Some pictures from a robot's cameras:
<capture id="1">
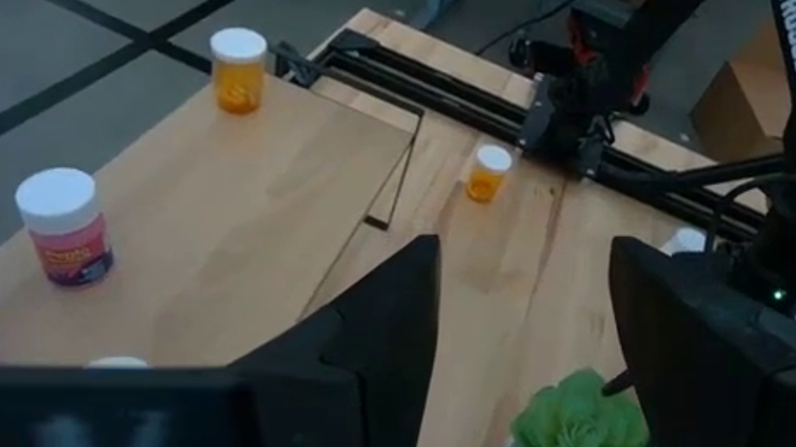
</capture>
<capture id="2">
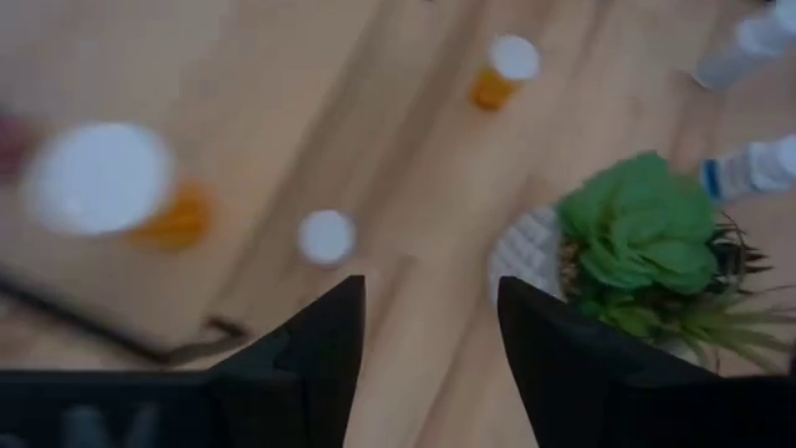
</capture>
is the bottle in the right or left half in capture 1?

left

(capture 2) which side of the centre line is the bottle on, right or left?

right

